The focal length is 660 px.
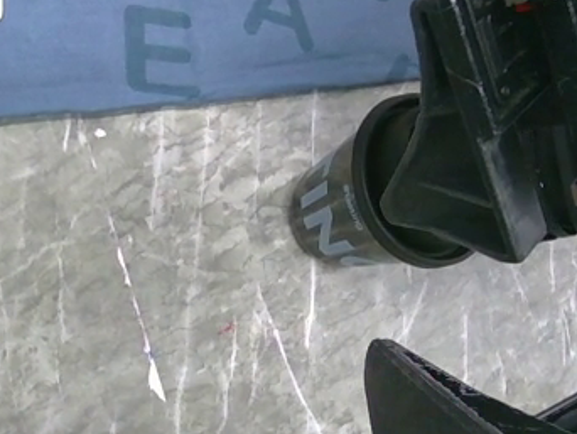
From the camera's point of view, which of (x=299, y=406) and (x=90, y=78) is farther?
(x=299, y=406)

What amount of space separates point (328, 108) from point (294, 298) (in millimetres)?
130

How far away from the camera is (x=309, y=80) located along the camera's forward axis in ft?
1.449

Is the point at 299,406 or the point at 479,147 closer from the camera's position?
the point at 479,147

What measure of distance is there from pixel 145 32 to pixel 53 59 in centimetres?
6.0

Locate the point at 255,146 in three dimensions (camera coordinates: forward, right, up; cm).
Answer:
(41.3, -2.1, 4.3)

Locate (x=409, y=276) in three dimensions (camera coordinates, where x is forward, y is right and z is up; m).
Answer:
(0.454, 0.079, -0.040)

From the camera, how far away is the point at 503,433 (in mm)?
93

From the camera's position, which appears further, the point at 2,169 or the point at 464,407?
the point at 2,169

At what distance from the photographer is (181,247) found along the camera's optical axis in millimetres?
372

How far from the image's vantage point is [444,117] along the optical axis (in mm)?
251

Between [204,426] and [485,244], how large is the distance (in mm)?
183

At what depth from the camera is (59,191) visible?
13.47 inches

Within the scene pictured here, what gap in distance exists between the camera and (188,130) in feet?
1.283

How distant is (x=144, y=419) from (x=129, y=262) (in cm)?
8.5

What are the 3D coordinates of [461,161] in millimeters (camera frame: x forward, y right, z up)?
(261, 64, 20)

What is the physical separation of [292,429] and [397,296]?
117 millimetres

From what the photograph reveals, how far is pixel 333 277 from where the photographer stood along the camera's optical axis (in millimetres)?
421

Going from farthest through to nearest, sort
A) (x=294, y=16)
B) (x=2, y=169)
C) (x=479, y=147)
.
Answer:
(x=294, y=16) > (x=2, y=169) > (x=479, y=147)

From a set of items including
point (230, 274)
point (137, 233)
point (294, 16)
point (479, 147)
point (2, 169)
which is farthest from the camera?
point (294, 16)

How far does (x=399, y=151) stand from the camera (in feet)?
1.072

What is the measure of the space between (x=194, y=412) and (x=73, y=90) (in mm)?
189

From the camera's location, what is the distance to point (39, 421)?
311 millimetres
